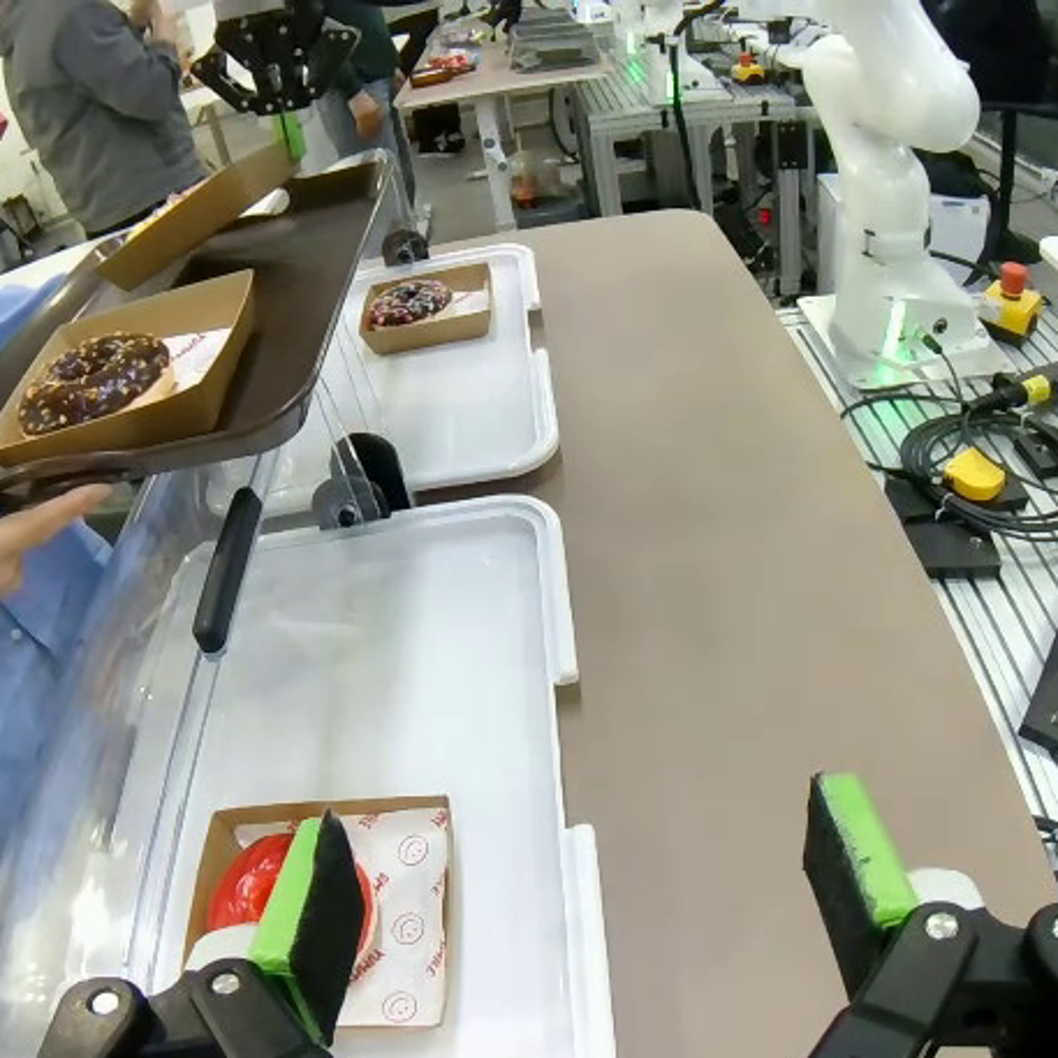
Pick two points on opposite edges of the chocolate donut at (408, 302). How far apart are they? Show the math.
Real size ≈ 8.7 cm
Opposite edges: (371, 308), (451, 295)
Apparent size = √((451 - 371)² + (308 - 295)²) = 81 px
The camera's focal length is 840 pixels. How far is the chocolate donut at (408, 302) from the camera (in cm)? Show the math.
Depth = focal length · real size / apparent size = 840 · 8.7 / 81 = 90.2 cm
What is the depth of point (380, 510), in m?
0.622
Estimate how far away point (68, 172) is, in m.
1.526
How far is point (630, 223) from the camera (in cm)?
103.3
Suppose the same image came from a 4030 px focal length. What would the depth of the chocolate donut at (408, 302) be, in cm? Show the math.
Depth = focal length · real size / apparent size = 4030 · 8.7 / 81 = 432.9 cm
